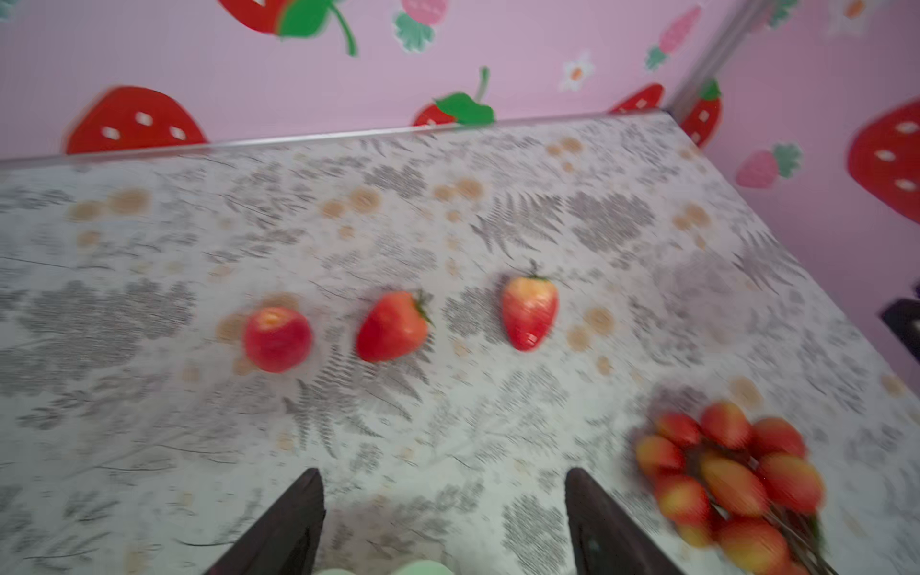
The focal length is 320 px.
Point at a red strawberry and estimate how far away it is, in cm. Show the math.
Position in the image: (135, 118)
Edges: (131, 86), (136, 148)
Apparent span = √((136 − 131)² + (148 − 86)²) = 62 px
Actual span ≈ 6.4 cm
Depth = focal length × actual span / apparent span = 320 × 6.4 / 62 = 33.0 cm
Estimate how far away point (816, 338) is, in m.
0.423
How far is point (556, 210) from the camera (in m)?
0.467
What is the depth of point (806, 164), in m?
0.493
